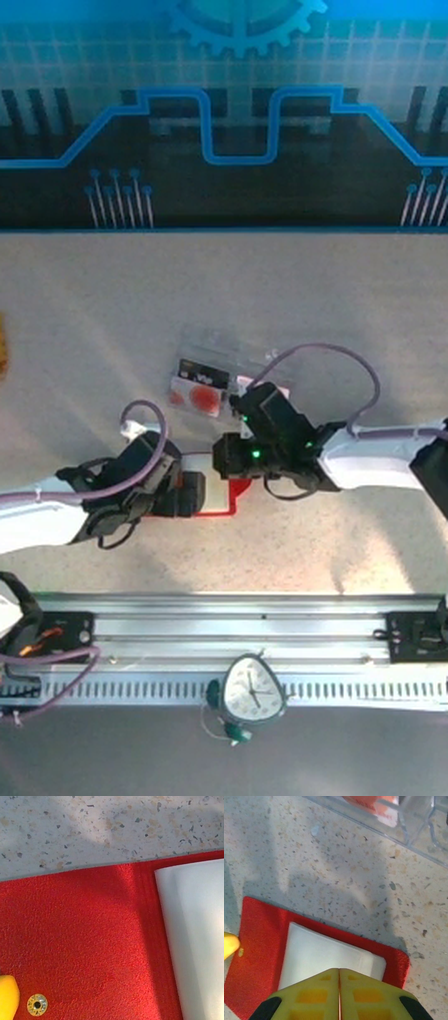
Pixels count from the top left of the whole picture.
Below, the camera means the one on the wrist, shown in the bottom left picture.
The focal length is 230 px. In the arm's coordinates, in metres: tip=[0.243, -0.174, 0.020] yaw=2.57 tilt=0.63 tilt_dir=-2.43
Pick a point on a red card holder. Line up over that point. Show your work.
Red card holder: at (78, 943)
Spot straight below the gripper: (124, 985)
Gap right in the image ≈ -0.021 m
Gap up in the image ≈ 0.020 m
Image right, in the arm's axes = (cos(yaw), sin(yaw)) = (cos(2.57), sin(2.57)) = (-0.841, 0.541)
Image up, in the arm's axes = (-sin(yaw), cos(yaw)) = (-0.541, -0.841)
Move = gap right × image right + gap up × image up = -0.021 × (-0.841, 0.541) + 0.020 × (-0.541, -0.841) = (0.007, -0.028) m
New position = tip + move = (0.243, -0.174) + (0.007, -0.028) = (0.250, -0.202) m
Distance to move = √(0.007² + (-0.028)²) = 0.029 m
Lined up before moving (within 0.02 m)? 0.029 ≥ 0.02, so no
